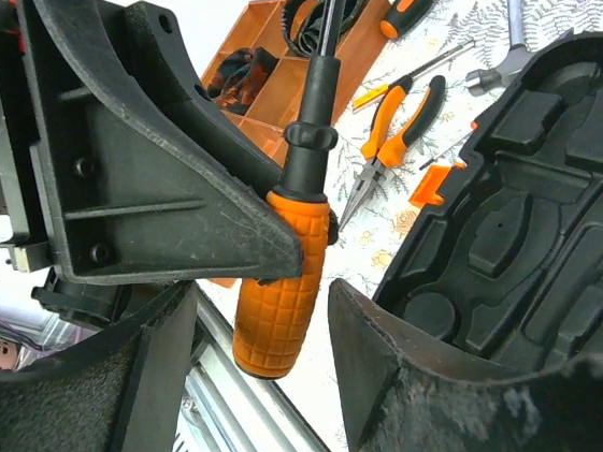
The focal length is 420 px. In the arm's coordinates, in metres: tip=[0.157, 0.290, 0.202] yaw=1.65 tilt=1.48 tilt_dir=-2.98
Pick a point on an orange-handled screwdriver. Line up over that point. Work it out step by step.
Orange-handled screwdriver: pixel (274, 307)
Where the gripper would land: (260, 289)
Offset right in the image ≈ 0.013 m
Offset up in the image ≈ -0.013 m
Image right, in the arm's axes = (cos(yaw), sin(yaw)) = (cos(1.65), sin(1.65)) = (-0.079, 0.997)
Image up, in the arm's axes = (-sin(yaw), cos(yaw)) = (-0.997, -0.079)
Move = offset right × image right + offset up × image up = 0.013 × (-0.079, 0.997) + (-0.013) × (-0.997, -0.079) = (0.012, 0.014) m
Goal = tip + move = (0.157, 0.290) + (0.012, 0.014) = (0.169, 0.304) m
Distance to move = √(0.012² + 0.014²) = 0.018 m
Lined up to begin with (within 0.02 m)? 0.018 < 0.02, so yes
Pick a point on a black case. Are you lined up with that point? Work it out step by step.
Black case: pixel (497, 270)
Where the gripper would land: (260, 289)
Offset right in the image ≈ 0.044 m
Offset up in the image ≈ 0.063 m
Image right, in the arm's axes = (cos(yaw), sin(yaw)) = (cos(1.65), sin(1.65)) = (-0.079, 0.997)
Image up, in the arm's axes = (-sin(yaw), cos(yaw)) = (-0.997, -0.079)
Move = offset right × image right + offset up × image up = 0.044 × (-0.079, 0.997) + 0.063 × (-0.997, -0.079) = (-0.066, 0.039) m
Goal = tip + move = (0.157, 0.290) + (-0.066, 0.039) = (0.091, 0.329) m
Distance to move = √((-0.066)² + 0.039²) = 0.077 m
Lined up (within 0.02 m)? 0.077 ≥ 0.02, so no
